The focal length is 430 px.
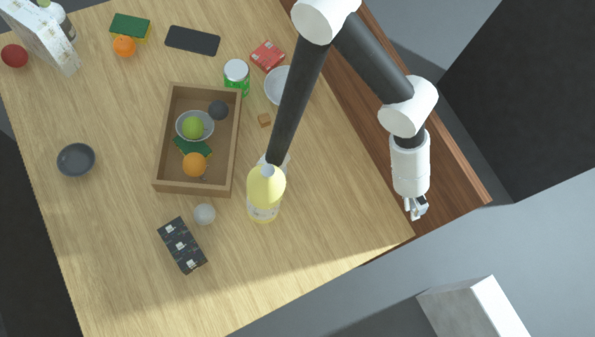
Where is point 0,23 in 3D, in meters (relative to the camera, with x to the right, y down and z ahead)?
(-1.342, -0.655, 1.962)

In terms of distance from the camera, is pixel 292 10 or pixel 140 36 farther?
pixel 140 36

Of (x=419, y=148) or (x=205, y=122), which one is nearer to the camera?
(x=419, y=148)

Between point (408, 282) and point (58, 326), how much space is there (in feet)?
4.193

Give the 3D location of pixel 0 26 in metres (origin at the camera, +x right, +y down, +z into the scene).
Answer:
(-1.339, -0.640, 1.958)

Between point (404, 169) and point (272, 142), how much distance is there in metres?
0.346

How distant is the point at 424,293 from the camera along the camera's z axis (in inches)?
66.50

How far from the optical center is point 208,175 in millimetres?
1203

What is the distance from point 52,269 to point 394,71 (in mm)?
1503

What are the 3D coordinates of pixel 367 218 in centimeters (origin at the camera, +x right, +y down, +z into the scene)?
(19.5, 14.0, 121.3)

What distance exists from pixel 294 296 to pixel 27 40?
1.000 meters

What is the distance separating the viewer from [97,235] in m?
1.120

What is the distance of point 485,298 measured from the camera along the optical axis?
4.292 feet

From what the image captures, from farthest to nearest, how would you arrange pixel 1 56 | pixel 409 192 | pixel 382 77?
pixel 1 56, pixel 409 192, pixel 382 77

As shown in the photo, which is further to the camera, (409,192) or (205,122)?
(205,122)

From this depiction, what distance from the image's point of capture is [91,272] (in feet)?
3.569

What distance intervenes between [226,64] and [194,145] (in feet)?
0.789

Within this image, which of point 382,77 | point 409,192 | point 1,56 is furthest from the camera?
point 1,56

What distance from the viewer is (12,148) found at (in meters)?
1.720

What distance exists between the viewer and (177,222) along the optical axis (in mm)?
1079

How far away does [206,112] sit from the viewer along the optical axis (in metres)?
1.266

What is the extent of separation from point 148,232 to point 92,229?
0.140 meters

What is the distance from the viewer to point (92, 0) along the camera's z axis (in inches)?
80.93
